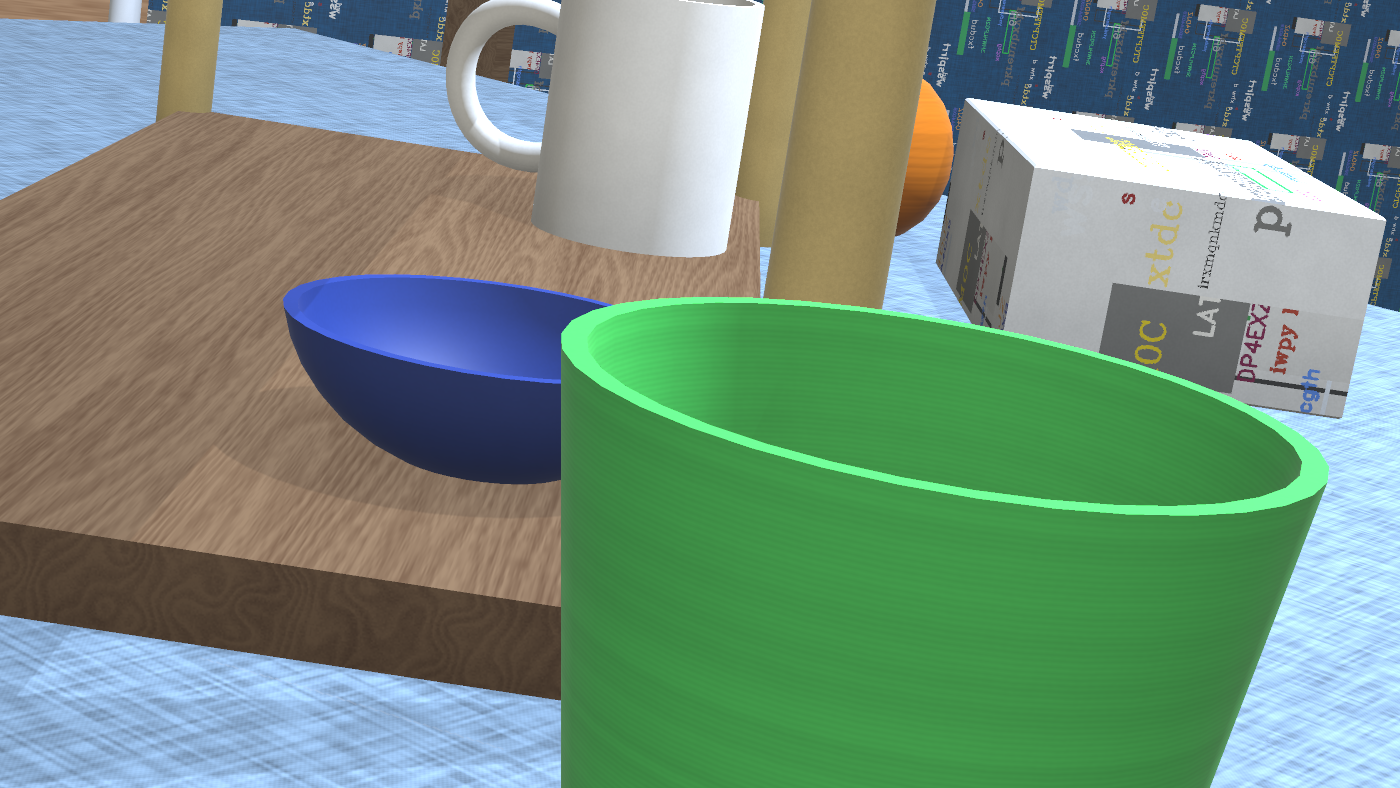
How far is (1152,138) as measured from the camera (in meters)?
0.86

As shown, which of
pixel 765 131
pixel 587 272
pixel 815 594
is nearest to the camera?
pixel 815 594

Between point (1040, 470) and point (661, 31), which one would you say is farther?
point (661, 31)

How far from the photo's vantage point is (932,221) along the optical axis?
1.03 meters

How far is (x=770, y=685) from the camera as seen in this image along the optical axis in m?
0.24

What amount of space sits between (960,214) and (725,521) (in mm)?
649

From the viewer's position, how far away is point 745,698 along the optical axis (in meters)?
0.24

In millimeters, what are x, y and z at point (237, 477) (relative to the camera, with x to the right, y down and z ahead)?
(-90, 16, 460)

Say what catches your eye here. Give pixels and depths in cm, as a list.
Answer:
- mug (626,117): 74.4 cm

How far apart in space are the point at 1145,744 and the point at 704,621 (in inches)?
1.88

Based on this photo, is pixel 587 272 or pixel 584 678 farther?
pixel 587 272

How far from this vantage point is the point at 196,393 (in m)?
0.52

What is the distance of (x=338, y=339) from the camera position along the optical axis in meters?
0.46

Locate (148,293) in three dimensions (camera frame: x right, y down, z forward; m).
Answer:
(-0.139, -0.025, 0.598)

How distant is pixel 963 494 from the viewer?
230 mm

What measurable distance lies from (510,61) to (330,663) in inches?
149.99

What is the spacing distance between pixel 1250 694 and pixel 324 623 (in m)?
0.19

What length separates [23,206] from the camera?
679mm
